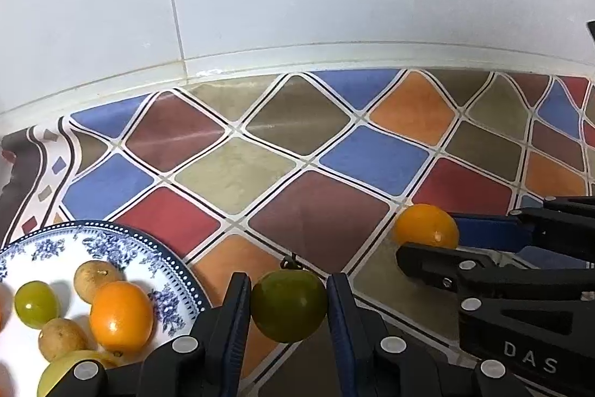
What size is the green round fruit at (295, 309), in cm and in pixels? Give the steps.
True size ≈ 2.7 cm
Edges: (262, 276), (316, 330)
Apparent size = √((316 - 262)² + (330 - 276)²) = 76 px
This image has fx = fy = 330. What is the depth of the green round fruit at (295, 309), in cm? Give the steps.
Depth = focal length · true size / apparent size = 330 · 2.7 / 76 = 11.7 cm
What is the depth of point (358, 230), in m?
0.201
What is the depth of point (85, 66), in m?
0.245
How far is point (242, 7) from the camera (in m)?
0.244
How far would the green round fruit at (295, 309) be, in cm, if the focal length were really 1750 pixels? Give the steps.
Depth = focal length · true size / apparent size = 1750 · 2.7 / 76 = 62.2 cm
